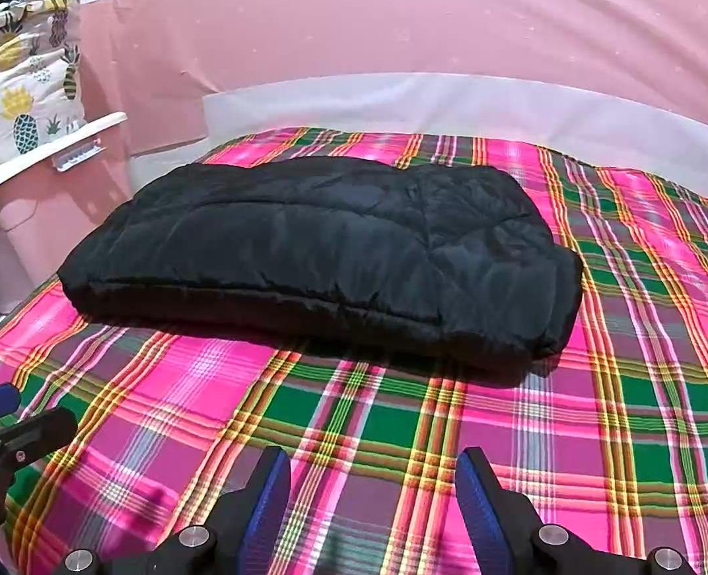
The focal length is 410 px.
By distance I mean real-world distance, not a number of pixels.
the spot at (422, 485) to the spot at (59, 164) straight line - 78 cm
distance from camera to the spot at (662, 236) - 54 cm
the spot at (66, 166) to the spot at (662, 236) straight line - 105 cm
camera range to the spot at (296, 435) - 26 cm
